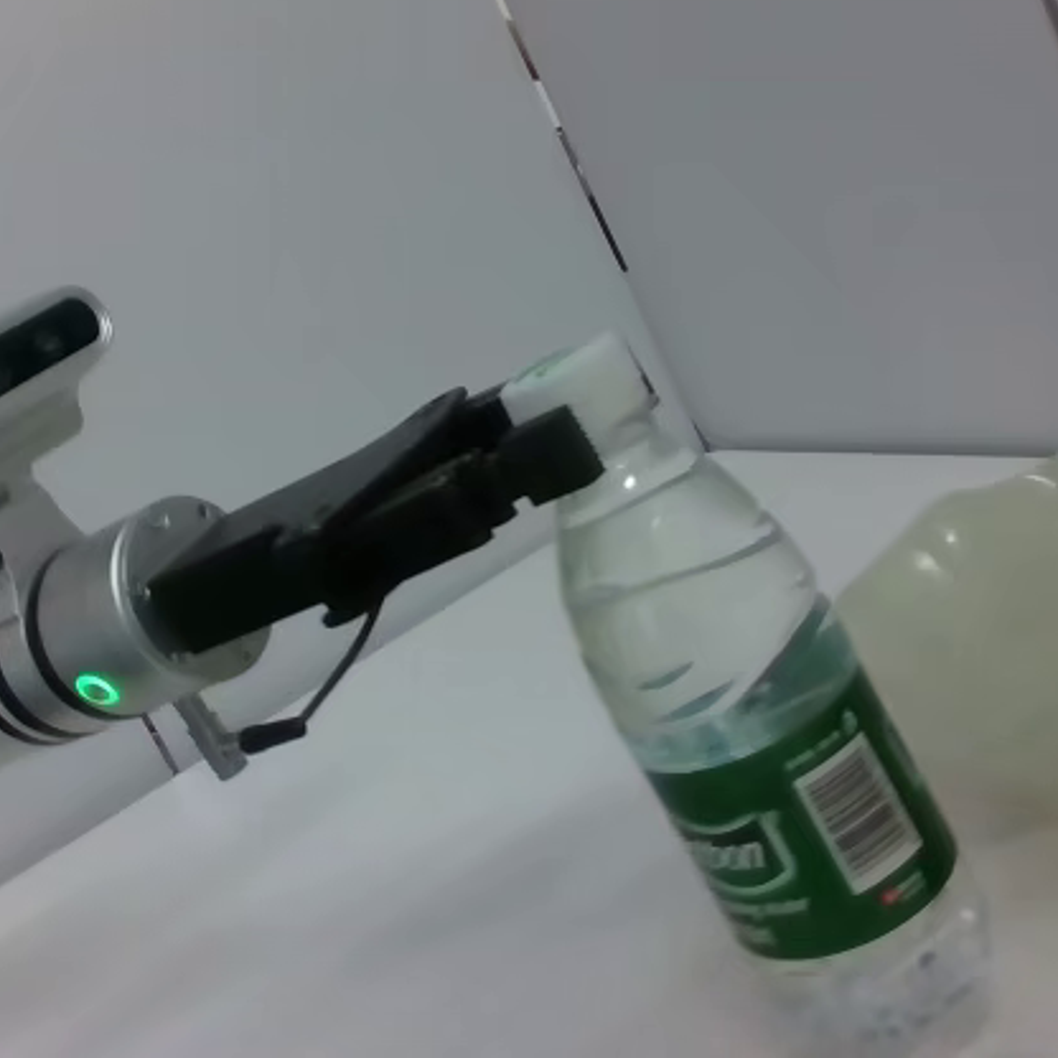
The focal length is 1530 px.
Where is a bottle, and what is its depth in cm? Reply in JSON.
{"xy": [721, 662], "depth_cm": 37.3}
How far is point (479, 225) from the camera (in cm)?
97.1
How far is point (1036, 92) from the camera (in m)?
0.638
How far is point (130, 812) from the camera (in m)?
0.885
